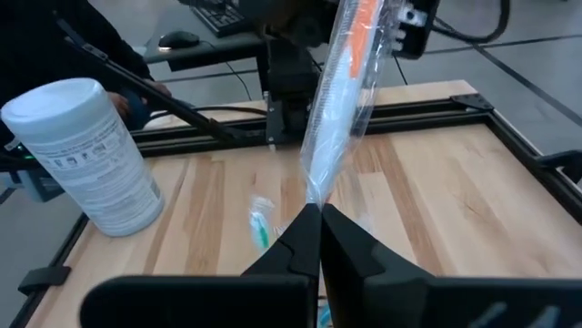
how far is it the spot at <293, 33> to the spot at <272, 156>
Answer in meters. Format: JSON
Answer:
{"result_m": 0.343}
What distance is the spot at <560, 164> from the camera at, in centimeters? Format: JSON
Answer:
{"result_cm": 44.3}
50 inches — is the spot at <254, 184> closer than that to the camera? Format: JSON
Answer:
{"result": true}
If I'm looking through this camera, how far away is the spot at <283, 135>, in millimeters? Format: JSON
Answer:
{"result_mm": 566}
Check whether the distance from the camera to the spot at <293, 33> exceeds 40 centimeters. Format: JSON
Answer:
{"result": false}
